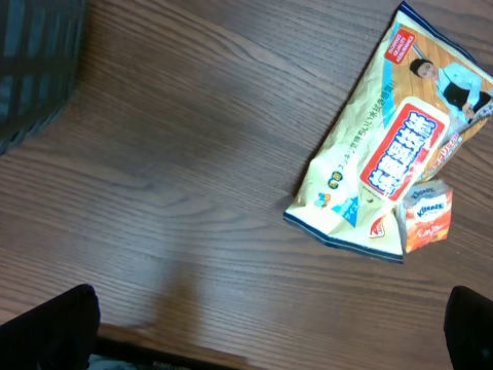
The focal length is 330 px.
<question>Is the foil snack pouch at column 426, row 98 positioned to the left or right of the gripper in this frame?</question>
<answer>Right, judging by the image.</answer>
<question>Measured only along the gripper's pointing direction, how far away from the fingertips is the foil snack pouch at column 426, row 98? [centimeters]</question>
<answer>The foil snack pouch at column 426, row 98: 25.6 cm.</answer>
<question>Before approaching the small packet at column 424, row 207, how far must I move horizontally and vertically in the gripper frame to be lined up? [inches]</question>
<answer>To line the gripper up with the small packet at column 424, row 207 in its own frame, it should move 6.4 in to the right and 3.9 in down.</answer>
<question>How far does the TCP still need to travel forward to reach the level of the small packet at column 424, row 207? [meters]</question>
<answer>It's 0.228 m.</answer>
